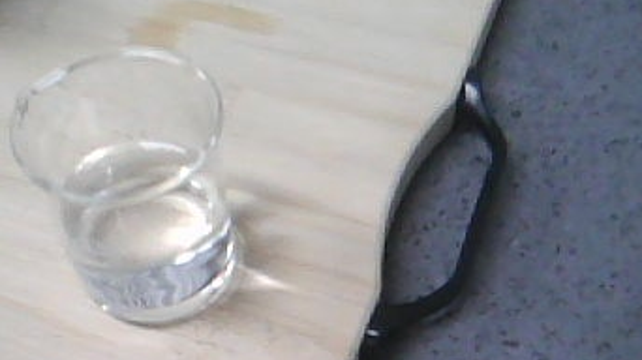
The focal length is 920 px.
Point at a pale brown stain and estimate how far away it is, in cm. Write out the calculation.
Location: (162, 29)
Edge pixels: (131, 30), (257, 11)
Size in pixels = sqrt((257 - 131)^2 + (30 - 11)^2) = 127 px
Actual size: about 4.4 cm
Depth = focal length * actual size / size in pixels = 920 * 4.4 / 127 = 31.9 cm
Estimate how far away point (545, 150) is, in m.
0.30
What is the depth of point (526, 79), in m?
0.32
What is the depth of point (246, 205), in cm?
27.0
